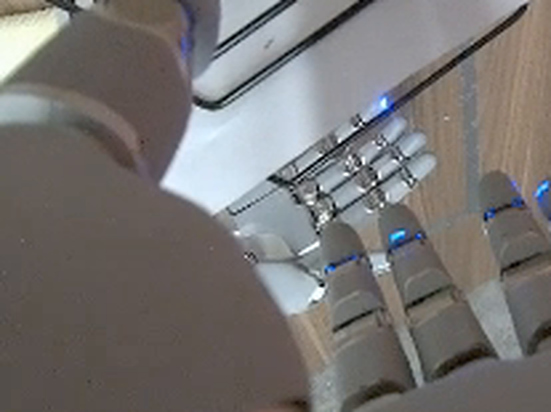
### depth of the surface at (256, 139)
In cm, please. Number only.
24

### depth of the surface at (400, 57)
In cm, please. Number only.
22

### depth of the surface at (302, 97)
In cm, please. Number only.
24

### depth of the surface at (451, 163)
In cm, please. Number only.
67

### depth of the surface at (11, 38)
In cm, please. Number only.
42

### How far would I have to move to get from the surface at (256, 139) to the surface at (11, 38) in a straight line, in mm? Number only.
242

